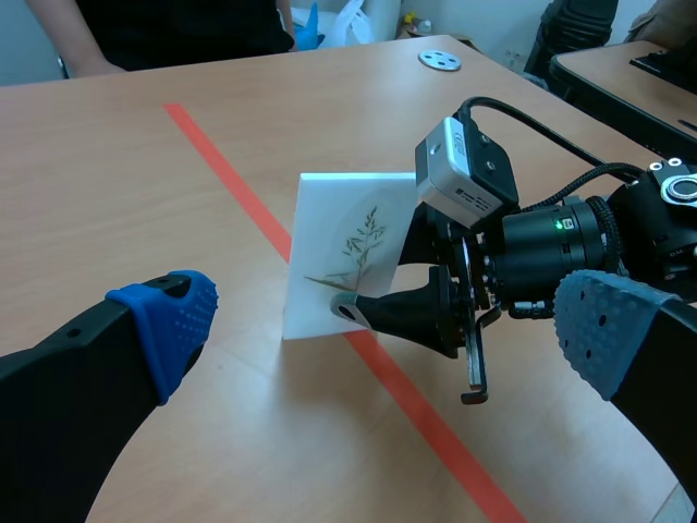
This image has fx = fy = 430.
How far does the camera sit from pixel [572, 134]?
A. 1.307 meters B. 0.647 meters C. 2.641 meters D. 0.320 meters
B

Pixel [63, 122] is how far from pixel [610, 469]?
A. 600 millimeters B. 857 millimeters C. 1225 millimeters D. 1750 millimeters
A

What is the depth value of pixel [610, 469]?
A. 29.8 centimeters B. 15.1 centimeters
A

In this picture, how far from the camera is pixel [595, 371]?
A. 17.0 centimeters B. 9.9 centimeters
B

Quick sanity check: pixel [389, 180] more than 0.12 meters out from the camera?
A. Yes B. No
A

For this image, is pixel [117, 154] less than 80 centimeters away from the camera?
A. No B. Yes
B

